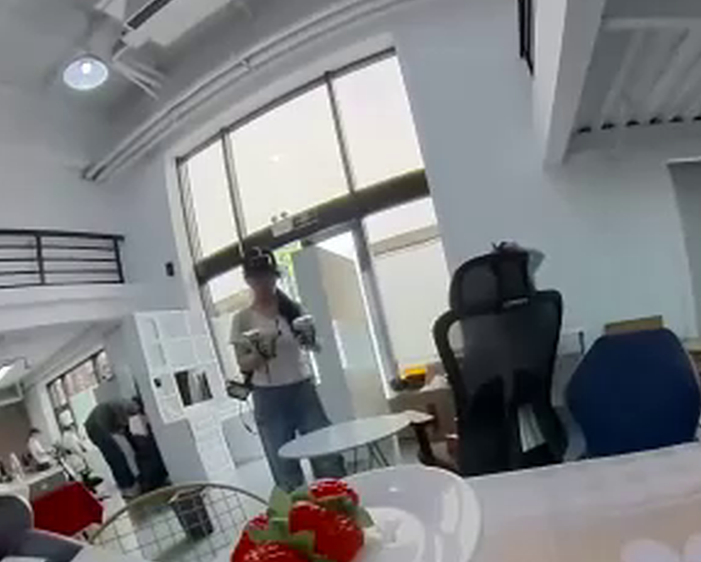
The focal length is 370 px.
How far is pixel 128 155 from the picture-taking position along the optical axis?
5731 mm

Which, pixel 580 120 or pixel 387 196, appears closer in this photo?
pixel 580 120

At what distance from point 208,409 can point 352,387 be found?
164.0cm

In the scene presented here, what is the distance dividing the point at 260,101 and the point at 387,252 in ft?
9.407

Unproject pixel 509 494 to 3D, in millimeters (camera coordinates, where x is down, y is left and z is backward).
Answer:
(336, -253, -485)

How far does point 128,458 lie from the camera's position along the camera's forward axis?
398.7 centimetres

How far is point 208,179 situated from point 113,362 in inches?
121.62

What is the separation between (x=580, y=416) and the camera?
1008mm

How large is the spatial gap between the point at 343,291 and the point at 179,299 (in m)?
2.940

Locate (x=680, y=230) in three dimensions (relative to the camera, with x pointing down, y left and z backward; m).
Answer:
(-0.797, -3.299, -3.054)

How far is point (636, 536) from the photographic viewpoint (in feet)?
0.903

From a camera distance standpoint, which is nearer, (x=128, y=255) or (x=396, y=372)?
(x=396, y=372)

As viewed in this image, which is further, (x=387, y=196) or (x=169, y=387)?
(x=387, y=196)

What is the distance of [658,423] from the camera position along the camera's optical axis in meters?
0.792

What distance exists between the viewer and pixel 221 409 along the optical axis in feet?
12.636

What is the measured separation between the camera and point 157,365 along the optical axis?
381.6 cm

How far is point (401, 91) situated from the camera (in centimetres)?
469.9

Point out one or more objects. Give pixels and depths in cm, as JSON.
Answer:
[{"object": "plate", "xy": [423, 509], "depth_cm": 15.0}]
